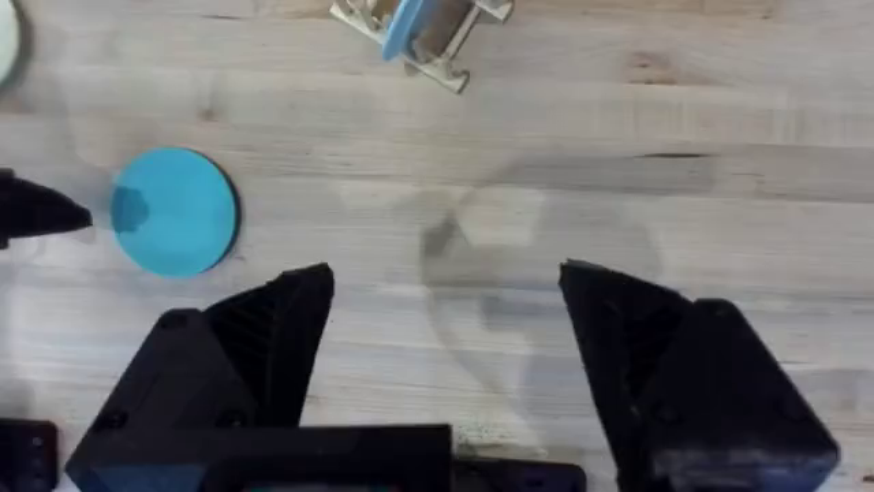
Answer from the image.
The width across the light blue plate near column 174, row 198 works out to 12 cm.
